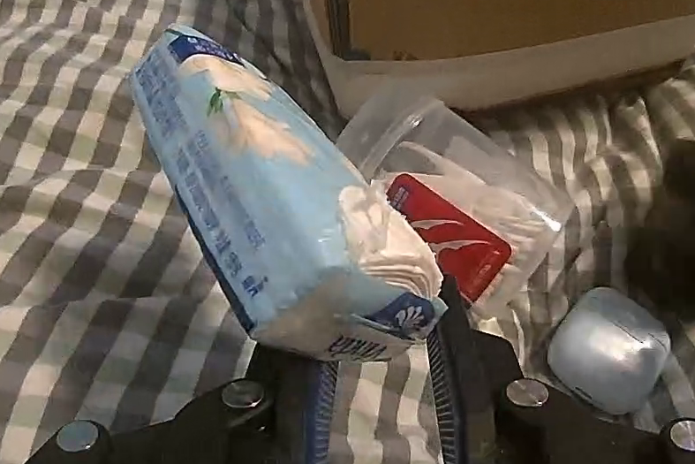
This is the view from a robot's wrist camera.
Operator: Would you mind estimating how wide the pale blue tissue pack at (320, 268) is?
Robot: About 0.029 m across.
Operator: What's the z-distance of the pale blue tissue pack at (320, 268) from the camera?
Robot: Roughly 0.072 m from the viewpoint.
